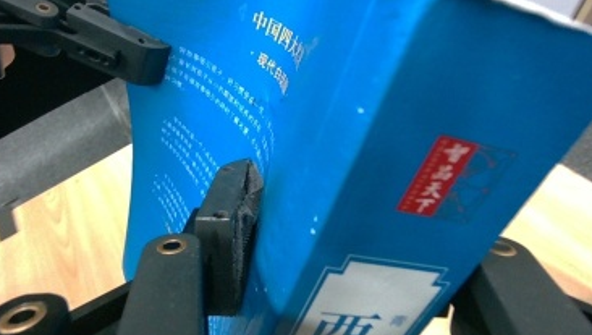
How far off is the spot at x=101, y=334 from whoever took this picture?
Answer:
approximately 2.5 in
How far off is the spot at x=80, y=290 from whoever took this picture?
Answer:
approximately 13.6 in
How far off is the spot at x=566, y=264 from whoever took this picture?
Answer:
approximately 12.4 in
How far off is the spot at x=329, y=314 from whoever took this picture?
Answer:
approximately 2.5 in
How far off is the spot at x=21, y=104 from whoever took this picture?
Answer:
approximately 45.5 in
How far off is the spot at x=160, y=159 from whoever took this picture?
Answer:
approximately 7.2 in
